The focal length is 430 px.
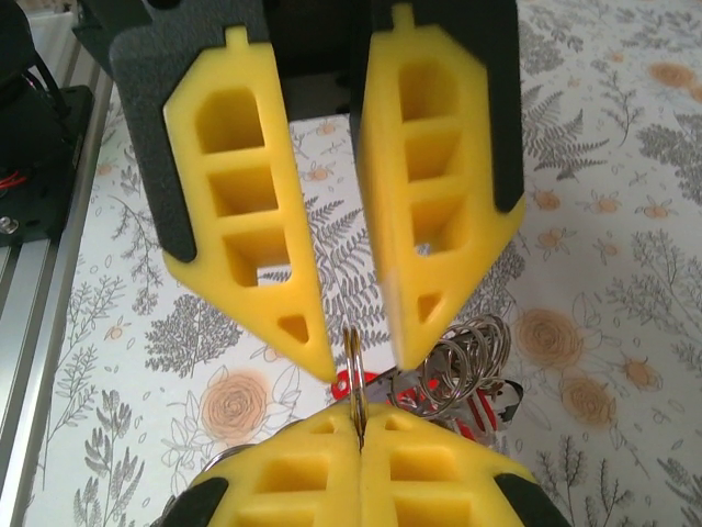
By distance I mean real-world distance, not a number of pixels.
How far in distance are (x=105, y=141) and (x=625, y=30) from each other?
1.802 ft

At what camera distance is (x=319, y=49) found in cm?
10.2

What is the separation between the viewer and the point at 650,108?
383 millimetres

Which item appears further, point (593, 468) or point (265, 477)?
point (593, 468)

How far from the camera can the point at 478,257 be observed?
3.22 inches

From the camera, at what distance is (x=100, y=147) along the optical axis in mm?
396

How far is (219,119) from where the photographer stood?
0.076m

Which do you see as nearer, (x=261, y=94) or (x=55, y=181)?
(x=261, y=94)

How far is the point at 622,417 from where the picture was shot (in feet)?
0.776

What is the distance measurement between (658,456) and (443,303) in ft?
0.734

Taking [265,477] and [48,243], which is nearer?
[265,477]

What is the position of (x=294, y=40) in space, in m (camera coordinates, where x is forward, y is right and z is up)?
(0.097, -0.014, 0.051)

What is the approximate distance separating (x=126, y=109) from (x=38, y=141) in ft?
1.208

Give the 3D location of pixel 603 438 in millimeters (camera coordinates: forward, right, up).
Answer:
(231, 136, -96)

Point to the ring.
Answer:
(354, 368)

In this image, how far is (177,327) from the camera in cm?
28.4

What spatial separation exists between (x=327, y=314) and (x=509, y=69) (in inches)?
8.78

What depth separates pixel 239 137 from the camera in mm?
82
